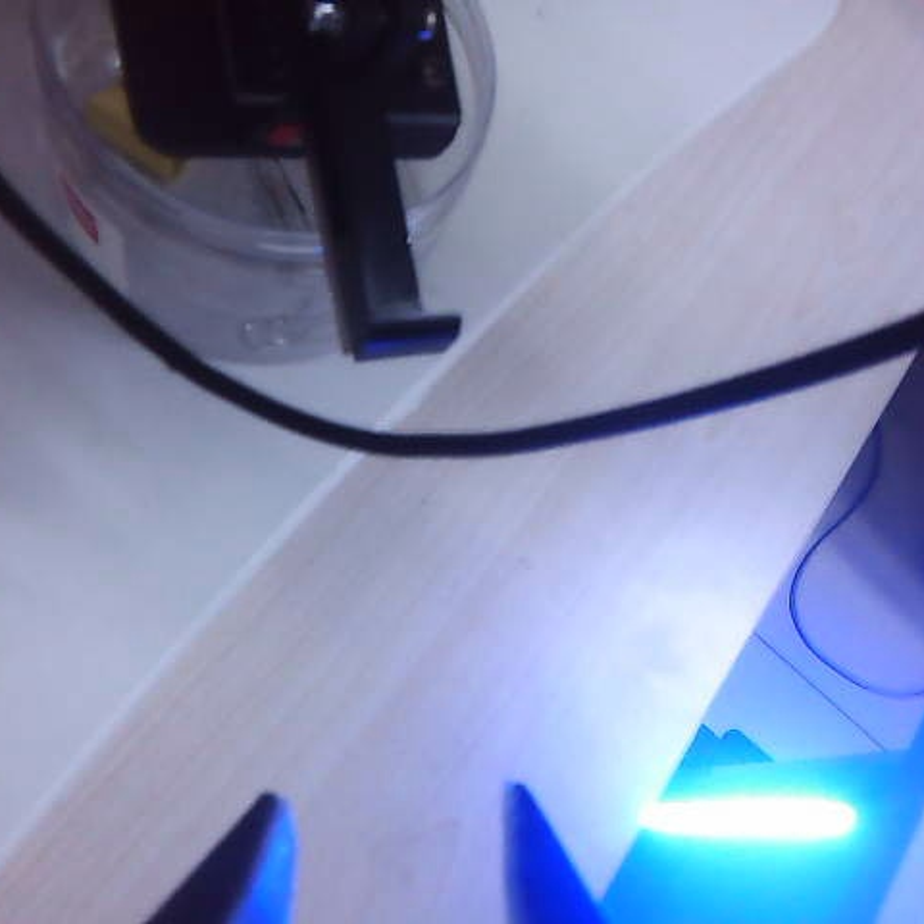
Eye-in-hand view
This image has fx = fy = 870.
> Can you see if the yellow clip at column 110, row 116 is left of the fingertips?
Yep.
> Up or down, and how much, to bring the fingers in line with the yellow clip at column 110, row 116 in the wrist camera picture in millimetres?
58 mm up.
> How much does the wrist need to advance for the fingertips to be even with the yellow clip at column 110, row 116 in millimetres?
96 mm.
